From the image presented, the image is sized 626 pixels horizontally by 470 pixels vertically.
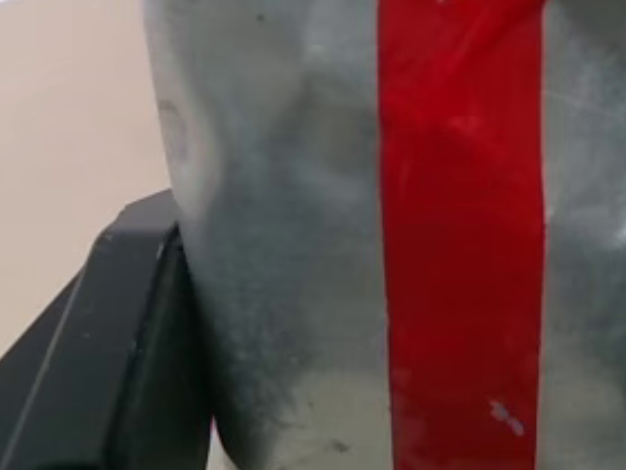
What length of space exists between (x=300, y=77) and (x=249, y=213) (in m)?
0.012

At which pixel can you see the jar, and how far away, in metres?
(459, 220), 0.063 metres

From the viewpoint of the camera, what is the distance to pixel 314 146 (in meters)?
0.062

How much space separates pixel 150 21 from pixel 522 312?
3.5 cm

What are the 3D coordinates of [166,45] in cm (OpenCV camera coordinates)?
(-1.1, -1.4, 6.5)

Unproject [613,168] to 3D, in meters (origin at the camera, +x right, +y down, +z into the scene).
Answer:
(0.021, -0.005, 0.061)

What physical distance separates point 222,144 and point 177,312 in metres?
0.018

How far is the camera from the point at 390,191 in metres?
0.062

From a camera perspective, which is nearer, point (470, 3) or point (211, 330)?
point (470, 3)

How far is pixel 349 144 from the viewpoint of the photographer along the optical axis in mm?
62

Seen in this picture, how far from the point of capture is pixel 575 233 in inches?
2.47

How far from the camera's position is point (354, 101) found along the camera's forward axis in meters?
0.060

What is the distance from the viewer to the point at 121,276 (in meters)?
0.075

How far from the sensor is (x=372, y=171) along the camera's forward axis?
0.062 metres

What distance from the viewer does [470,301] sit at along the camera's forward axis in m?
0.066
